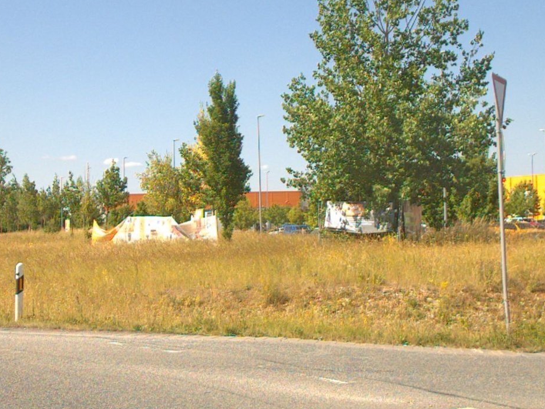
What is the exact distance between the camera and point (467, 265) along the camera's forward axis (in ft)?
60.0

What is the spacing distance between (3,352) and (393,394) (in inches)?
202

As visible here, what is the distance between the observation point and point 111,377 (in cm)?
937

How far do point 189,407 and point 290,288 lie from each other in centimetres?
1004

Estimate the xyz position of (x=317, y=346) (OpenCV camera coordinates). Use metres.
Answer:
(0.55, 1.68, 11.87)

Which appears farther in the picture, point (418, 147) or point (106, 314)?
point (418, 147)

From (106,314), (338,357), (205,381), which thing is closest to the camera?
(205,381)

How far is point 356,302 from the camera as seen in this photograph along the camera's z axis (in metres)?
17.0

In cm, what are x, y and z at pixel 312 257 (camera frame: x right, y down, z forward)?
(82, 104, 1952)

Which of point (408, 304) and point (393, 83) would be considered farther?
point (393, 83)

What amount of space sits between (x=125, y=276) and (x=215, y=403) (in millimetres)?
11547

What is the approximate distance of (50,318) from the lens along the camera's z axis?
592 inches

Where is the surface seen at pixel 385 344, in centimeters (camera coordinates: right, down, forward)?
(147, 174, 1250)

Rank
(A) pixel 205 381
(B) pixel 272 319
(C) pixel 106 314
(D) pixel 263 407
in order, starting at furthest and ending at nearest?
(C) pixel 106 314 → (B) pixel 272 319 → (A) pixel 205 381 → (D) pixel 263 407

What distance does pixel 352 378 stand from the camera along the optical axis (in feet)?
30.9

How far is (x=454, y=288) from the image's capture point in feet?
56.8

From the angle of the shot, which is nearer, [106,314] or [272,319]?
[272,319]

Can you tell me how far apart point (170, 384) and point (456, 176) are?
71.7ft

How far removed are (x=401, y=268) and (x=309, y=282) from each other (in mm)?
1959

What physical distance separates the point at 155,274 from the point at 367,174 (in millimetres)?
12986

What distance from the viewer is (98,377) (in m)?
9.46

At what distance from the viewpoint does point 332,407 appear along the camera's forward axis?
25.8 ft

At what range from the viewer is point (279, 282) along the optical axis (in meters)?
17.7
